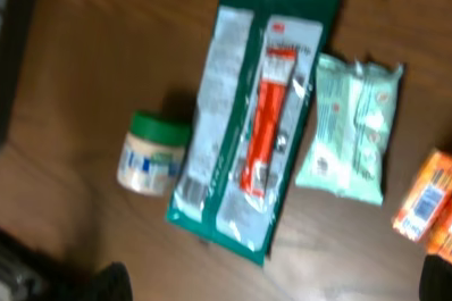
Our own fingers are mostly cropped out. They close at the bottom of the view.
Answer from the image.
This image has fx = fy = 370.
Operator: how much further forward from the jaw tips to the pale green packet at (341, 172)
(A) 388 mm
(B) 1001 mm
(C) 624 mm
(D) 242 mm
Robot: D
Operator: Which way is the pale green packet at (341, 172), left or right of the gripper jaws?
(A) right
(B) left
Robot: A
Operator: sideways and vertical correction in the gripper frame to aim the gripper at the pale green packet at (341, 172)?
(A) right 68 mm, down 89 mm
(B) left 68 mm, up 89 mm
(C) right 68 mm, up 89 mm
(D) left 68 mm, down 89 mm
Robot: A
